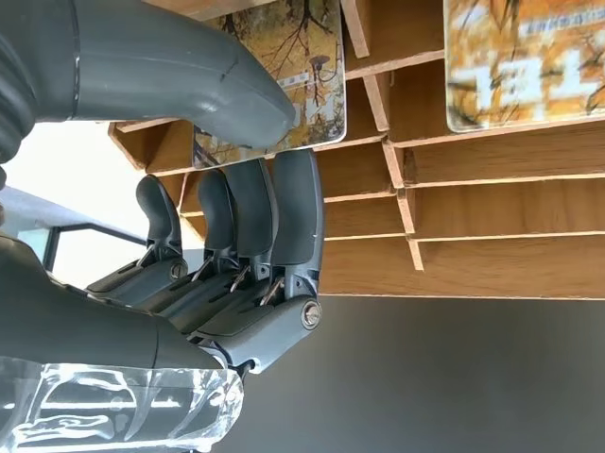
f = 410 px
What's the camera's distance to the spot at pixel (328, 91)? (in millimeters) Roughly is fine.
120 mm
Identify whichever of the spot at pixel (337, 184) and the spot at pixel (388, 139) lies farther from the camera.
The spot at pixel (337, 184)
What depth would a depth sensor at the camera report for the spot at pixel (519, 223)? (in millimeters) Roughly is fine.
159 mm
